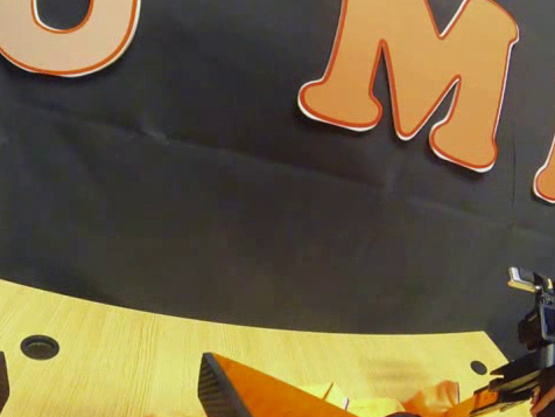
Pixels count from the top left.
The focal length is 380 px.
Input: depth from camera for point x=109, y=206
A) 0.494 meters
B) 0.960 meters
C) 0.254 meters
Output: A
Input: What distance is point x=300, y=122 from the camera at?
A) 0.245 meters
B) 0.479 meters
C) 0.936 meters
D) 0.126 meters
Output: B
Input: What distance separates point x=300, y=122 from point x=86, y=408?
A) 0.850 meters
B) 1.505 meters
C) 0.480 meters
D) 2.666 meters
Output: C
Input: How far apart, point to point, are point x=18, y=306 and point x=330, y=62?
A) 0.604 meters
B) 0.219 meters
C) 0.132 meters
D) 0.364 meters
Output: A
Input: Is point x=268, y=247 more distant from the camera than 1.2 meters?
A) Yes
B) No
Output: B
